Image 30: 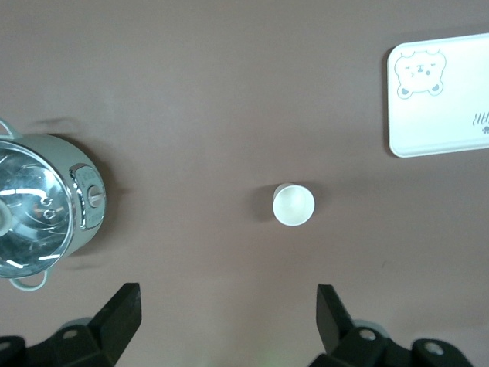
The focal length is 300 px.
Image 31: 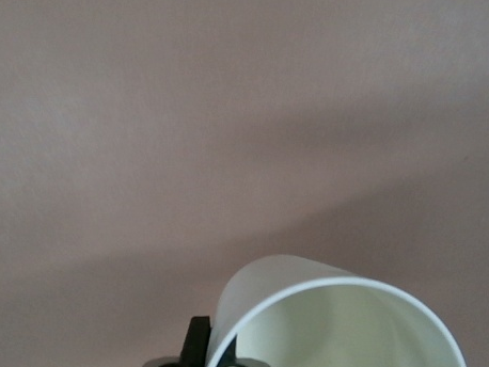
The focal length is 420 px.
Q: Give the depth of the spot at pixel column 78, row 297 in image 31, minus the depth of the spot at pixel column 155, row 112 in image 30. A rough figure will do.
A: -30 centimeters
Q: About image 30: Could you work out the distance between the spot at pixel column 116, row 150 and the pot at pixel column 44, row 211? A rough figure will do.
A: 18 centimeters
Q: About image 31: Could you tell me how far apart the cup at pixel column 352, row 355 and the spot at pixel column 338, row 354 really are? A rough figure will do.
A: 1 centimeter
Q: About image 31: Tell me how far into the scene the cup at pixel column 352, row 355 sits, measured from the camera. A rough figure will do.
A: 18 centimeters
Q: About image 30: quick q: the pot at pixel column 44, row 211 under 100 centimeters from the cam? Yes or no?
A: Yes
